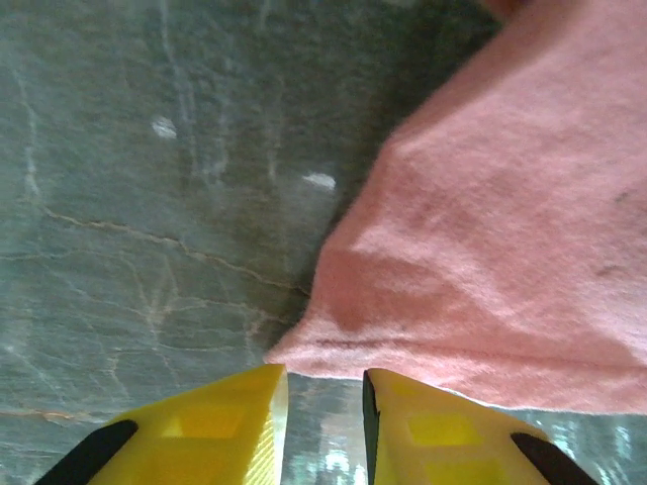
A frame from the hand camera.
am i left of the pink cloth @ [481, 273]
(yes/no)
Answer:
yes
